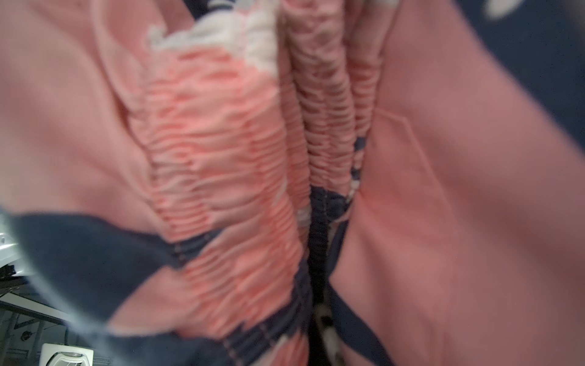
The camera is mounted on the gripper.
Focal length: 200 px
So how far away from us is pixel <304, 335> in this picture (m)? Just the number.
0.065
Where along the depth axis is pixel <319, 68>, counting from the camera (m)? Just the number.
0.052
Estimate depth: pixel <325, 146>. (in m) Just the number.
0.060
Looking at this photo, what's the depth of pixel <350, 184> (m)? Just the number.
0.066
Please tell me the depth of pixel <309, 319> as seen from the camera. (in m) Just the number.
0.072
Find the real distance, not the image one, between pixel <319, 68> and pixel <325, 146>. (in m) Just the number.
0.019
